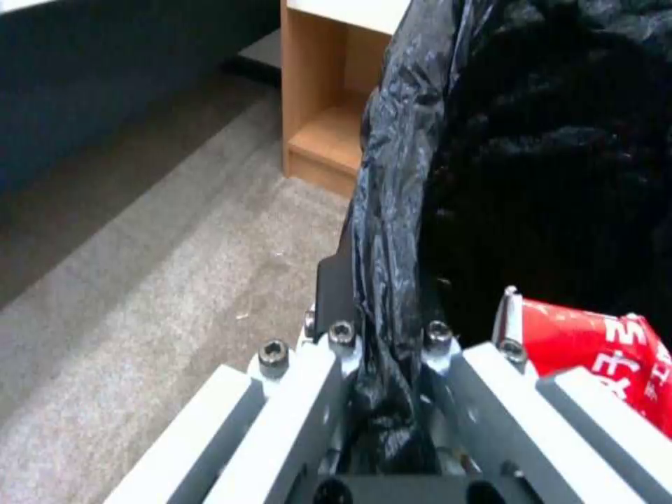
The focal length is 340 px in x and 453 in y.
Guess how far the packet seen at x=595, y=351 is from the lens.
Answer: 12.5 cm.
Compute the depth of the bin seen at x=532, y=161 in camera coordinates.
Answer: I'd say 18.2 cm.
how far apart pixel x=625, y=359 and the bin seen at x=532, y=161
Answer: Straight line: 8.8 cm.
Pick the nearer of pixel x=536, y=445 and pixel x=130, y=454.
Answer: Pixel x=536, y=445, by the look of it.
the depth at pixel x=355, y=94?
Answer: I'd estimate 91.4 cm.
